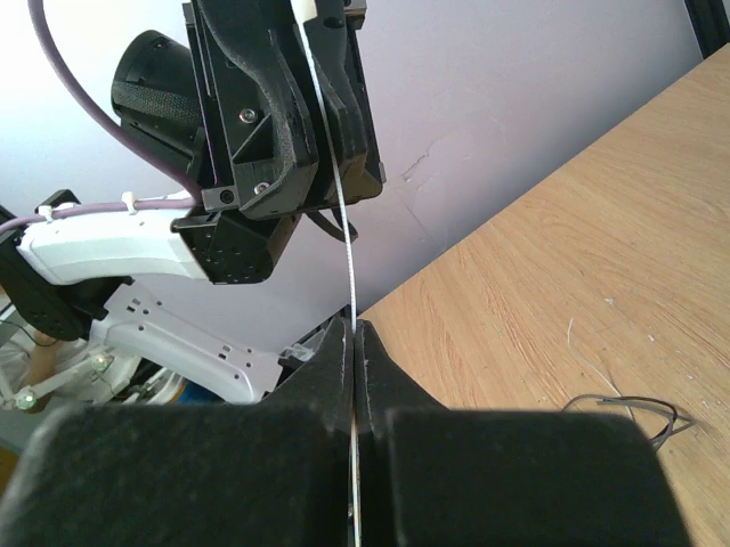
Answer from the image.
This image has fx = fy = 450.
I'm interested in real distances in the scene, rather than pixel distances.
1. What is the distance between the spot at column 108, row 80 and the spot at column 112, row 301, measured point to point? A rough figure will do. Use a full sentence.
The distance separating the spot at column 108, row 80 and the spot at column 112, row 301 is roughly 35 centimeters.
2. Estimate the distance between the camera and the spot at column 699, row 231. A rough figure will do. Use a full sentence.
The camera is separated from the spot at column 699, row 231 by 47 centimeters.
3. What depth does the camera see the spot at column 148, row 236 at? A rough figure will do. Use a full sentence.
The camera sees the spot at column 148, row 236 at a depth of 33 centimeters.
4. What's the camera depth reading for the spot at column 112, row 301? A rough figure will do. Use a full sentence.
The spot at column 112, row 301 is at a depth of 44 centimeters.
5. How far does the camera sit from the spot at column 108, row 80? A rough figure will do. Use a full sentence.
Looking through the camera, the spot at column 108, row 80 is about 61 centimeters away.
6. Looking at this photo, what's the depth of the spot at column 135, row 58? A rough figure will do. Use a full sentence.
Measured from the camera, the spot at column 135, row 58 is 24 centimeters away.
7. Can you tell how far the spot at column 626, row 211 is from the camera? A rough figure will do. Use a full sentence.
The distance between the lens and the spot at column 626, row 211 is 55 centimeters.
